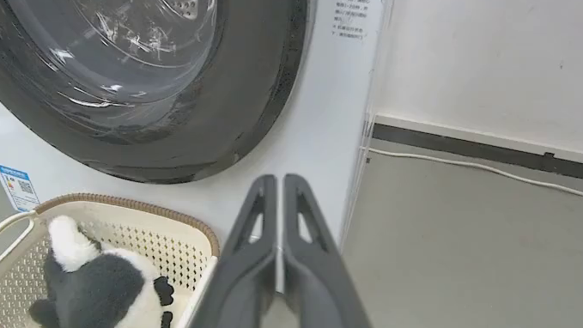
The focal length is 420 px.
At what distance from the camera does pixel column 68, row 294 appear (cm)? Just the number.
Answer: 54.8
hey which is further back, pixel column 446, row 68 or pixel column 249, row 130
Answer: pixel column 446, row 68
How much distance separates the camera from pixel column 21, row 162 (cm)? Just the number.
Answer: 67.3
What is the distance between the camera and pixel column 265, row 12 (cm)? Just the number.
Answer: 36.6
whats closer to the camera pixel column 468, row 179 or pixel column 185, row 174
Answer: pixel column 185, row 174
